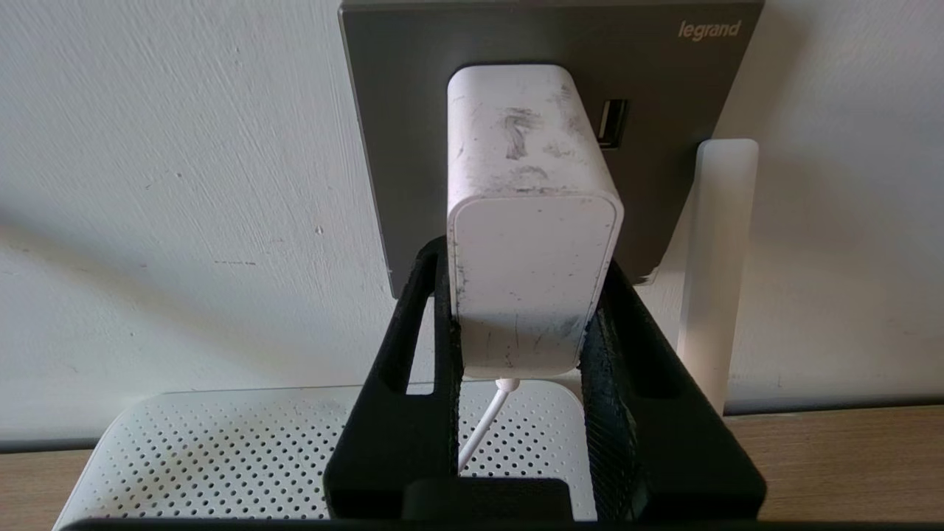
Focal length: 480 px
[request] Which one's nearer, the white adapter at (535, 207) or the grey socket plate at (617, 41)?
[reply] white adapter
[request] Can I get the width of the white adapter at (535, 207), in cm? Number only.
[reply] 3.1
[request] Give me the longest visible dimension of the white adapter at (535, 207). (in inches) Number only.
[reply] 2.9
